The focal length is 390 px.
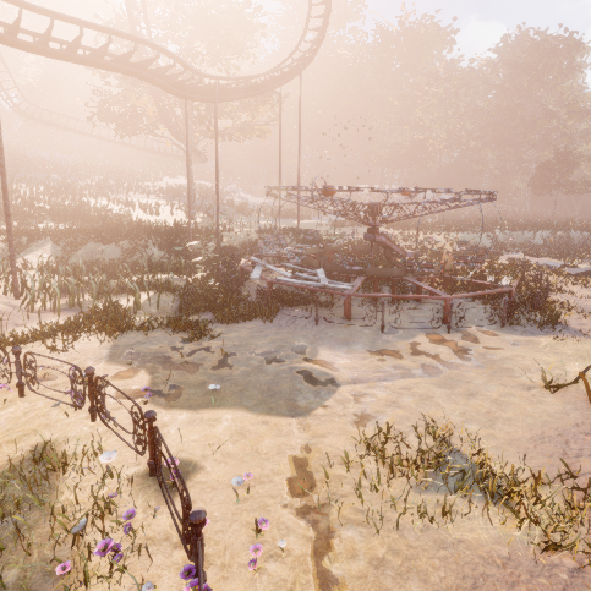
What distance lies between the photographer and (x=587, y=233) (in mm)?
34005

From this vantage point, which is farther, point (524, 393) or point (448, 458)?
point (524, 393)

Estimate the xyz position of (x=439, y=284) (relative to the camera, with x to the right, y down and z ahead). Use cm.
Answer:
(624, -54, 1678)

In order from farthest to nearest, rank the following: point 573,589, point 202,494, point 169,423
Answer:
point 169,423, point 202,494, point 573,589

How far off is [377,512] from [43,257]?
20.8 metres

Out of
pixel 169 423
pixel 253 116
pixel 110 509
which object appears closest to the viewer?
pixel 110 509

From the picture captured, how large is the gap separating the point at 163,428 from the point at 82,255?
1788cm

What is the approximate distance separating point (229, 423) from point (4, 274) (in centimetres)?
1393

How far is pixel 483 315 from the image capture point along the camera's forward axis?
1320 centimetres

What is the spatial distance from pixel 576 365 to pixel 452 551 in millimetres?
6845

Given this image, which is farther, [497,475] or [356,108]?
[356,108]

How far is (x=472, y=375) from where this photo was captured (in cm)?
909

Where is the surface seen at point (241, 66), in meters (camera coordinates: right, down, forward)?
(-9.22, -39.51, 64.26)

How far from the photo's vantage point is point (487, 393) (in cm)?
819

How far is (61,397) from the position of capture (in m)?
7.80

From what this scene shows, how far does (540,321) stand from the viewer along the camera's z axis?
11934mm

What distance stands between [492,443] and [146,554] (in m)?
5.27

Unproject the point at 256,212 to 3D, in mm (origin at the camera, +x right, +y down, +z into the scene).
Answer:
(-4367, -9521, 43469)

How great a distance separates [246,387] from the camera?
27.5ft

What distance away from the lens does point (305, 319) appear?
41.6ft

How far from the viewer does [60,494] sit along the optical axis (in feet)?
18.0

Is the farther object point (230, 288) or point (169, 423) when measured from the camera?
point (230, 288)

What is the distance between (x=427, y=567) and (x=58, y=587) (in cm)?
388
